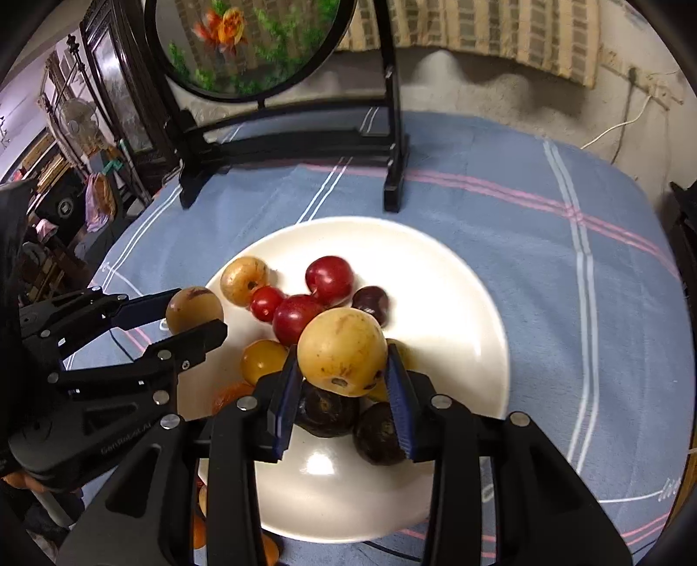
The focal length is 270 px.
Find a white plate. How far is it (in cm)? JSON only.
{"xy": [323, 494], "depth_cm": 14.2}
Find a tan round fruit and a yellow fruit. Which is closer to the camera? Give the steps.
Tan round fruit: at (342, 346), depth: about 9.7 cm
Yellow fruit: at (192, 307), depth: about 13.8 cm
Comparison: 9.7 < 13.8
Answer: tan round fruit
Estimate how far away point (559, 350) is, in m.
0.158
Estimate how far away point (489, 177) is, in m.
0.271
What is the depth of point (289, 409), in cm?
8.2
